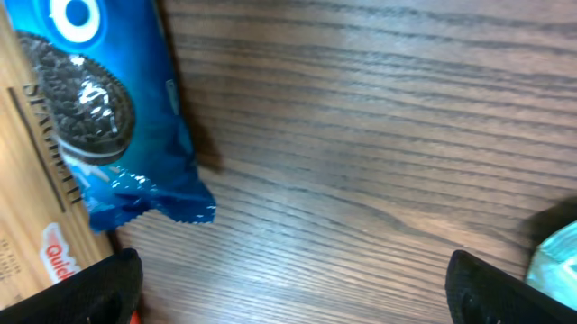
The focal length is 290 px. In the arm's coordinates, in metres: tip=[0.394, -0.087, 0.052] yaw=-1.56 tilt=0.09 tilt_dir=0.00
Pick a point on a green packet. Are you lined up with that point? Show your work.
Green packet: pixel (542, 274)
Where the gripper would land: (288, 186)
Offset right in the image ≈ 0.135 m
Offset up in the image ≈ -0.043 m
Image right, in the arm's axes = (cos(yaw), sin(yaw)) = (cos(-1.56), sin(-1.56)) = (0.011, -1.000)
Image up, in the arm's axes = (-sin(yaw), cos(yaw)) = (1.000, 0.011)
Move = offset right × image right + offset up × image up = 0.135 × (0.011, -1.000) + (-0.043) × (1.000, 0.011) = (-0.042, -0.135) m
Goal = tip + move = (0.394, -0.087) + (-0.042, -0.135) = (0.352, -0.222) m
Distance to move = √((-0.042)² + (-0.135)²) = 0.141 m
Lined up (within 0.02 m)? 0.141 ≥ 0.02, so no
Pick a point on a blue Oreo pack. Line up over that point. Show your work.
Blue Oreo pack: pixel (93, 43)
Where the gripper would land: (288, 186)
Offset right in the image ≈ -0.063 m
Offset up in the image ≈ 0.068 m
Image right, in the arm's axes = (cos(yaw), sin(yaw)) = (cos(-1.56), sin(-1.56)) = (0.011, -1.000)
Image up, in the arm's axes = (-sin(yaw), cos(yaw)) = (1.000, 0.011)
Move = offset right × image right + offset up × image up = -0.063 × (0.011, -1.000) + 0.068 × (1.000, 0.011) = (0.067, 0.064) m
Goal = tip + move = (0.394, -0.087) + (0.067, 0.064) = (0.461, -0.023) m
Distance to move = √(0.067² + 0.064²) = 0.093 m
Already lined up (within 0.02 m)? 0.093 ≥ 0.02, so no
